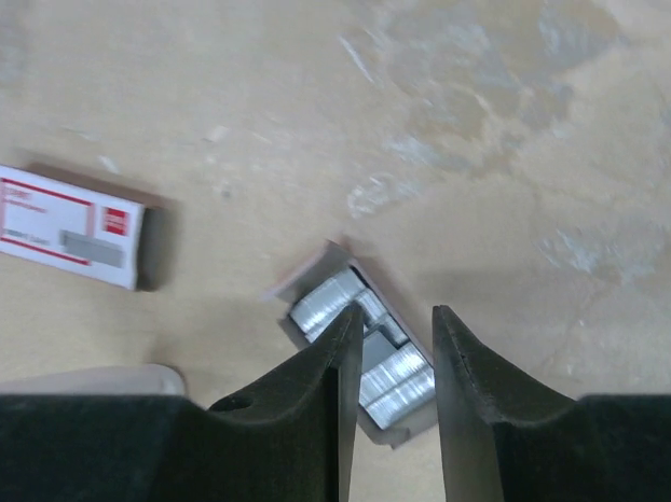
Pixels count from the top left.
1. What direction, left or right, puts the gripper in line with the open grey tray seen at (302, 278)?
left
2. fingertips to the open grey tray seen at (302, 278), forward component along the tool axis only in cm?
3.7
